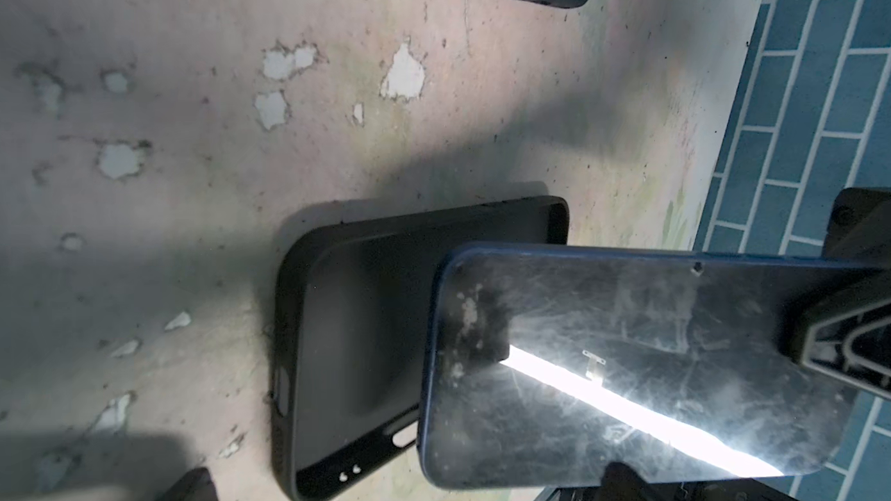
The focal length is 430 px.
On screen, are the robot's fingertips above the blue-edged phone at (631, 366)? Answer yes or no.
No.
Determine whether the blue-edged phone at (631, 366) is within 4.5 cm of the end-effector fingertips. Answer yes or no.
No.
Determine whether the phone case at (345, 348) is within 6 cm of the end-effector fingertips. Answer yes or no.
Yes.
